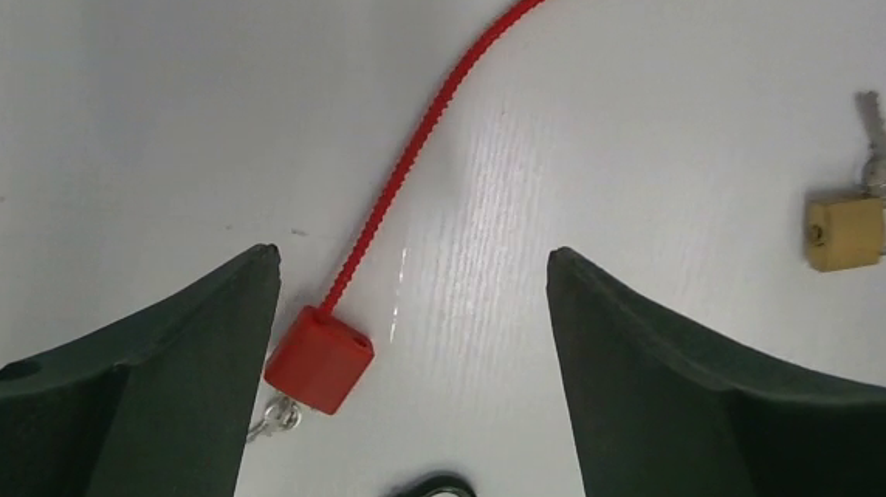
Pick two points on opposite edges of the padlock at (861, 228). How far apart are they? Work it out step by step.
Real span: about 2.9 cm
Opposite edges: (860, 198), (863, 266)
Span in the image = sqrt((863 - 860)^2 + (266 - 198)^2) = 68 px
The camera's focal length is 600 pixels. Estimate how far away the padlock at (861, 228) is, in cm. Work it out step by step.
Depth = focal length * real span / span in the image = 600 * 2.9 / 68 = 25.6 cm
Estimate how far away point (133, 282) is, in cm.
24.3
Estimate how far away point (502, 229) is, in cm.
24.7
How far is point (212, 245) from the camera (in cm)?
24.1
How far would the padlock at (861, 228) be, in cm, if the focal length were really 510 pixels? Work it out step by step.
Depth = focal length * real span / span in the image = 510 * 2.9 / 68 = 21.8 cm
